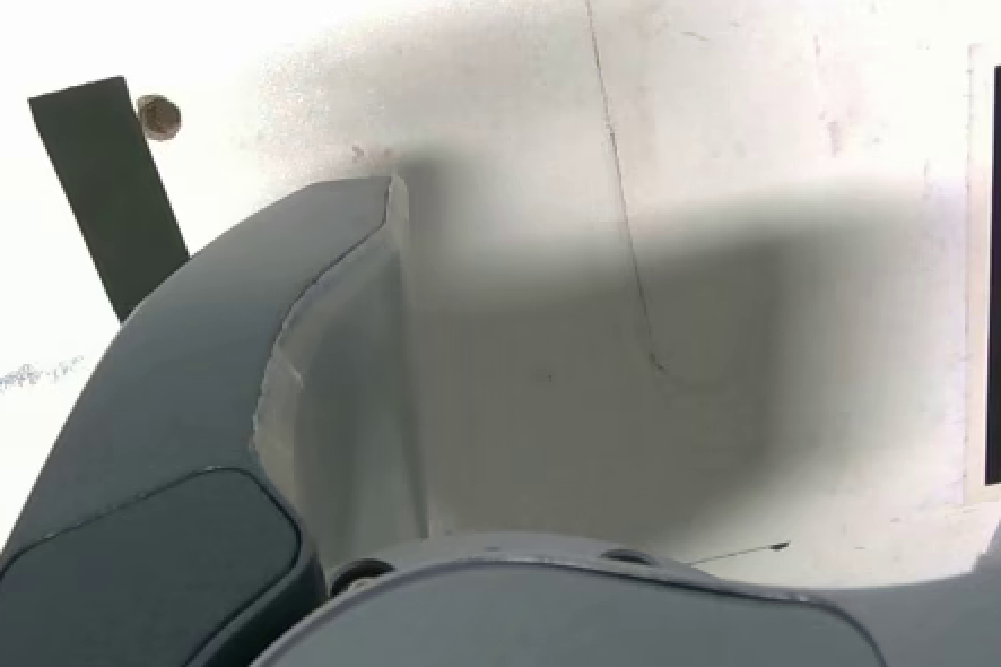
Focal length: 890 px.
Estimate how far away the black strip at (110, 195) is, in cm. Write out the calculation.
Physical span ≈ 1.9 cm
Edges: (73, 210), (160, 177)
Apparent span = √((160 - 73)² + (210 - 177)²) = 93 px
Distance = focal length × physical span / apparent span = 890 × 1.9 / 93 = 18.2 cm
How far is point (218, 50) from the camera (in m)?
0.170
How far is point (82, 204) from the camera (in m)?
0.181
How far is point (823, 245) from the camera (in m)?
0.192
